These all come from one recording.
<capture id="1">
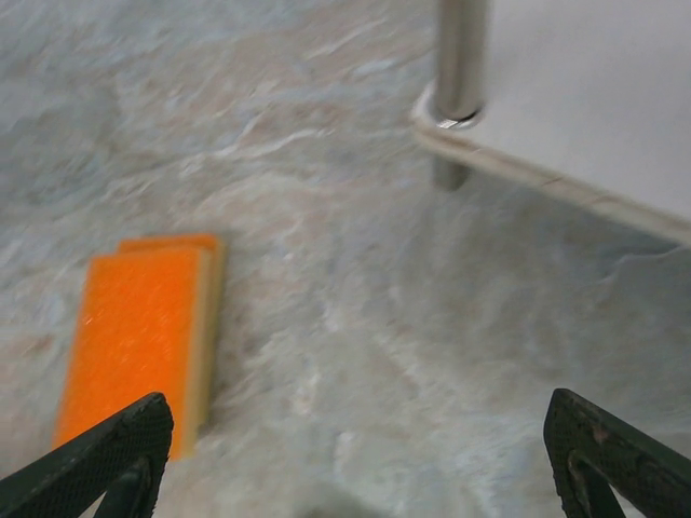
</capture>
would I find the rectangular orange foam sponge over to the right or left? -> left
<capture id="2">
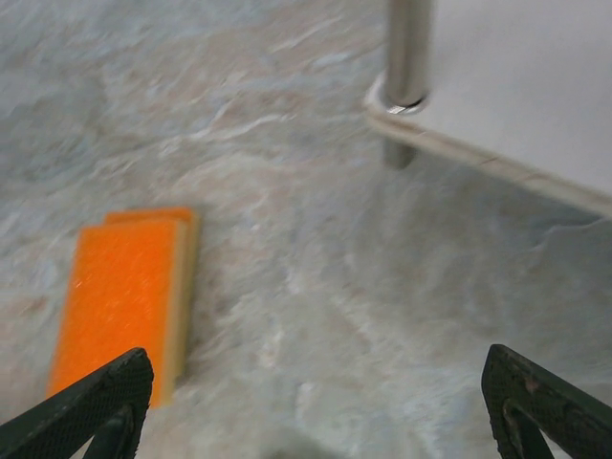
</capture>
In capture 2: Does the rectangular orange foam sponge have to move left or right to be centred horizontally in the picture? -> right
